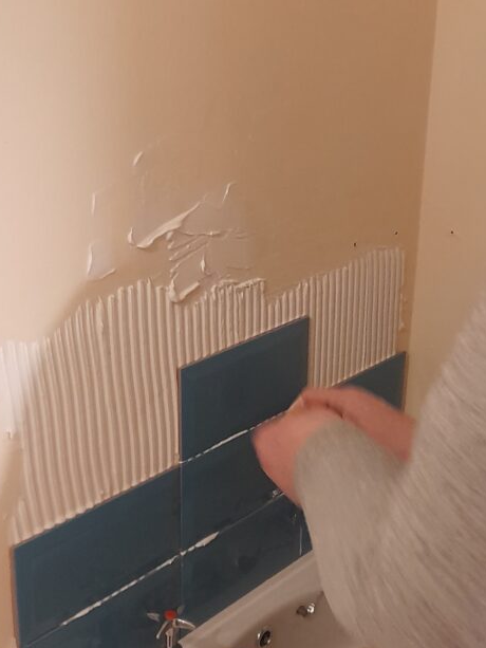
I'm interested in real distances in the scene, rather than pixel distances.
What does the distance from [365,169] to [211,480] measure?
0.44m

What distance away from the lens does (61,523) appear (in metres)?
0.92

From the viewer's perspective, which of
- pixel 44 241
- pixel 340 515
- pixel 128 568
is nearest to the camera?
pixel 340 515

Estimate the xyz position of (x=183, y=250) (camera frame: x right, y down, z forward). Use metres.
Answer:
(-0.06, -0.08, 0.97)

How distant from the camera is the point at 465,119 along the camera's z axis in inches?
48.8

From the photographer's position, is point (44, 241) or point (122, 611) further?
point (122, 611)

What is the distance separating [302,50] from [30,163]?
0.38 m

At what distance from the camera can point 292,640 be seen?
3.96ft

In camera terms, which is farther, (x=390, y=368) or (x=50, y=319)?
(x=390, y=368)

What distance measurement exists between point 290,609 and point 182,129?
0.64 m

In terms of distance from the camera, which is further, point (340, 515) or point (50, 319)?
point (50, 319)

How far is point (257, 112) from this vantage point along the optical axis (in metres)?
1.01

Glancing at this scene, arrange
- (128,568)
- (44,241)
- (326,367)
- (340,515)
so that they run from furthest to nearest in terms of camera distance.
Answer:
(326,367)
(128,568)
(44,241)
(340,515)

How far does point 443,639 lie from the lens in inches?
20.3

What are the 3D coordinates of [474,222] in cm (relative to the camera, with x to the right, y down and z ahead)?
(32, -14, 126)

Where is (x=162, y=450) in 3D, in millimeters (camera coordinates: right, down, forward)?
(-89, 140, 1012)

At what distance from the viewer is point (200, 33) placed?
926 millimetres

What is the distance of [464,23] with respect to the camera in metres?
1.21

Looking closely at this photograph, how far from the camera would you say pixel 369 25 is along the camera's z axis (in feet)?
3.68

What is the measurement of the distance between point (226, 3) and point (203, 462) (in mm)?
504

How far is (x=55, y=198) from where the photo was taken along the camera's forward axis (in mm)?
836

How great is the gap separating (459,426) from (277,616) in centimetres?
76

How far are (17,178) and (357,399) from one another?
37 cm
